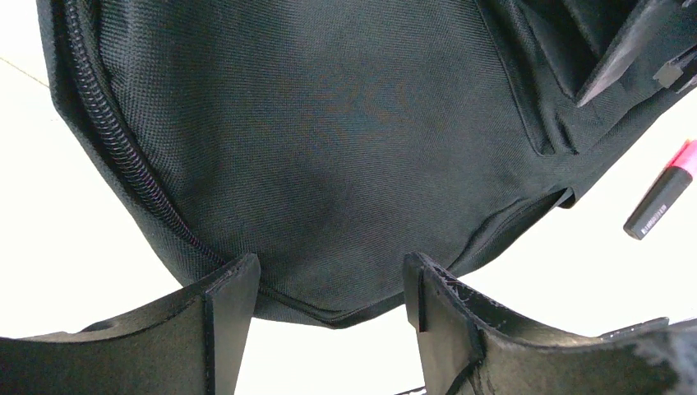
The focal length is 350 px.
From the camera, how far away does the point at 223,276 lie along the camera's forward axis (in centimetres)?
11.2

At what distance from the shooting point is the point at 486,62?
0.606ft

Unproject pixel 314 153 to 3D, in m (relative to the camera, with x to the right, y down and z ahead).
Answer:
(-0.019, -0.022, 0.167)

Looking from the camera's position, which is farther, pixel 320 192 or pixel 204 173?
pixel 320 192

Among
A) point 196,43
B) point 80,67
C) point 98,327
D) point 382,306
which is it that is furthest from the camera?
point 382,306

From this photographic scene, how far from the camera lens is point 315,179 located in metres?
0.171

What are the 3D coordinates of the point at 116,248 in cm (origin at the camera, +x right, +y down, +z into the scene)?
(-13.4, 2.6, 19.7)

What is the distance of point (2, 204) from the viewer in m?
0.175

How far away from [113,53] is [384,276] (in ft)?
0.518

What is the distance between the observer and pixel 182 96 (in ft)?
0.374

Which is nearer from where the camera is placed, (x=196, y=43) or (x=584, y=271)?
(x=196, y=43)

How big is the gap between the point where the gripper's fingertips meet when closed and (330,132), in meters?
0.062

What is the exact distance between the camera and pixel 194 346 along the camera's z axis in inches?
3.35

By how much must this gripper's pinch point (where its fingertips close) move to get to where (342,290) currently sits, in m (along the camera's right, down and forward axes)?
(0.002, 0.022, 0.038)

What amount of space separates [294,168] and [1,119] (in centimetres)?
14.1

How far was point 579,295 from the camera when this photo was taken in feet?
1.129

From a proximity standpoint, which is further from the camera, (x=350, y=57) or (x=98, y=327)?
(x=350, y=57)

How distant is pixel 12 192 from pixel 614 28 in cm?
27.8

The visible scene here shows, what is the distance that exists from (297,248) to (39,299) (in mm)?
150

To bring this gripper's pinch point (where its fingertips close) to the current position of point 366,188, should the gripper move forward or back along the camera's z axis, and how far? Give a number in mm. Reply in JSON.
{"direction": "forward", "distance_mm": 38}

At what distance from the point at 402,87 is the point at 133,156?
124mm

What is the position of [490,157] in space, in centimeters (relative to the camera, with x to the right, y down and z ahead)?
(8.2, -2.6, 21.1)

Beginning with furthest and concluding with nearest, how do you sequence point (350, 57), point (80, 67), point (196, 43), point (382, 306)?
point (382, 306), point (350, 57), point (196, 43), point (80, 67)

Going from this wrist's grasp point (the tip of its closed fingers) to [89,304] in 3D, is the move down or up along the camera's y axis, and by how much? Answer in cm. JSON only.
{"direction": "down", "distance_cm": 3.4}

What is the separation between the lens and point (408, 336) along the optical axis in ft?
0.934

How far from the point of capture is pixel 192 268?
138 mm

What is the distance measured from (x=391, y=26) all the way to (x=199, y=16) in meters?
0.086
